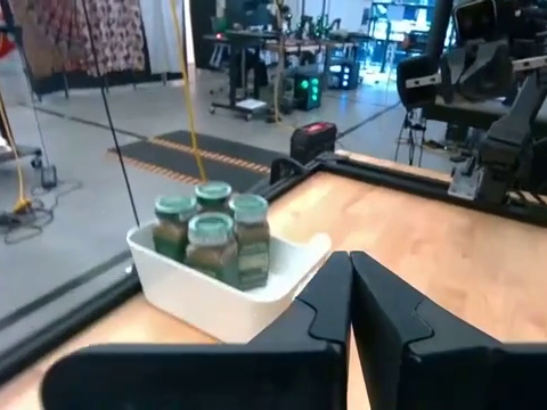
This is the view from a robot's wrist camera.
Using depth, how far is the point at (49, 255) from the point at (3, 156)? No need to be exact.
4 ft.
depth of the point at (390, 229)
No need to be exact.
2 ft.
Does the point at (63, 35) sit beyond the 7.4 ft mark from the camera? True or false?
True.
In this picture, how far from the camera is the point at (10, 327)? No need to be exact.
5 ft.
Could you check if the point at (401, 38) is closer to the camera than 7 ft? True or false?
False.
For my depth test, please say which of the point at (49, 255) and the point at (3, 156) is the farther object.
The point at (3, 156).
Is the point at (280, 178) at less than 1.1 ft from the camera? True or false?
False.
